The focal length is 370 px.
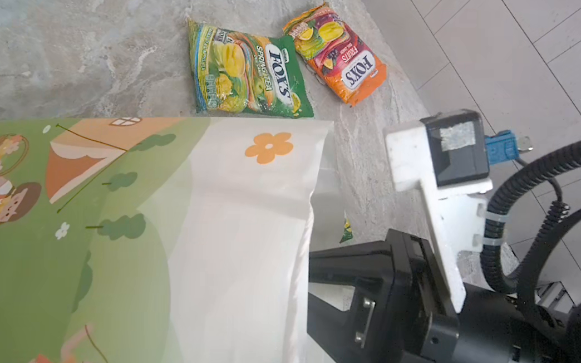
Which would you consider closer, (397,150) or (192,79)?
(397,150)

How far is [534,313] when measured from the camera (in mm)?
195

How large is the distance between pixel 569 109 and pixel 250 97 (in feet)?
1.583

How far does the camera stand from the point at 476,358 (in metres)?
0.189

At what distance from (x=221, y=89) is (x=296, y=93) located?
4.59 inches

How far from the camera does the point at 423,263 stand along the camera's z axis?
0.203 m

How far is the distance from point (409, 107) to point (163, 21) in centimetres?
42.6

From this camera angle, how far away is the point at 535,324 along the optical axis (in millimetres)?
194

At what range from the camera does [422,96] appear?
0.738 m

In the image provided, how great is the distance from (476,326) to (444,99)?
59.4 centimetres

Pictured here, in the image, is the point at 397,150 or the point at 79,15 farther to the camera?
the point at 79,15

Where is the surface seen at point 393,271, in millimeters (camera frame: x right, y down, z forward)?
(54, 44, 200)

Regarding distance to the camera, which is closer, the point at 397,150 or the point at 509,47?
the point at 397,150

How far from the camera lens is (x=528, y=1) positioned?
1.839 feet

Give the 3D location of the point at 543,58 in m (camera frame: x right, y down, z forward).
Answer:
(0.387, -0.177, 0.571)

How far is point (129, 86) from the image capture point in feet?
1.389

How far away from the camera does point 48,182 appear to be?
0.216 metres

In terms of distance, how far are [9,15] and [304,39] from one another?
366 millimetres

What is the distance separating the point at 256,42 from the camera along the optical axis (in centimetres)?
51.9

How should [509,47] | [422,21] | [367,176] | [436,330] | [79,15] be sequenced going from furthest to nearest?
[422,21], [509,47], [367,176], [79,15], [436,330]

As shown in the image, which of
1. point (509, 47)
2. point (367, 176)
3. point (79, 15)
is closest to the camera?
point (79, 15)

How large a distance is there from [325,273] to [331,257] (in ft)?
0.033

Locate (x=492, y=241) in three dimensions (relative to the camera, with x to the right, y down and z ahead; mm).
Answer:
(105, 29, 198)
